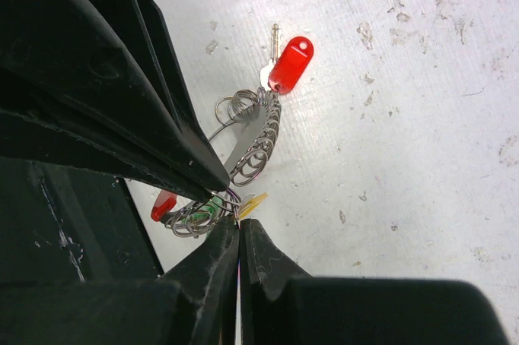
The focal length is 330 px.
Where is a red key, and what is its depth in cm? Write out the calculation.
Position in the image: (295, 58)
Opposite edges: (275, 91), (306, 39)
Size in pixels = sqrt((306 - 275)**2 + (91 - 39)**2) = 61 px
Actual size ~ 4.9 cm
Distance from the camera = focal length * actual size / size in pixels = 330 * 4.9 / 61 = 26.5 cm
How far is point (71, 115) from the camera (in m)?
0.085
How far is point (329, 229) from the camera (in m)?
0.275
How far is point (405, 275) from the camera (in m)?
0.278
